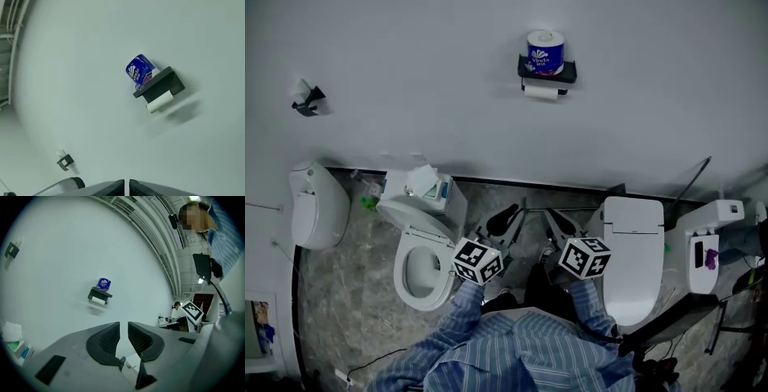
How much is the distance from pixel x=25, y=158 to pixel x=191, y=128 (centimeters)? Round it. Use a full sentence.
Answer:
The vector from pixel x=25, y=158 to pixel x=191, y=128 has a length of 235 centimetres.
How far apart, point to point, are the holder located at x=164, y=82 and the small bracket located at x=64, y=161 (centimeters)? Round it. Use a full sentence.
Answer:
The straight-line distance between the holder located at x=164, y=82 and the small bracket located at x=64, y=161 is 116 centimetres.
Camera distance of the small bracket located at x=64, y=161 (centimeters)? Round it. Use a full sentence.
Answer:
The small bracket located at x=64, y=161 is at a depth of 99 centimetres.
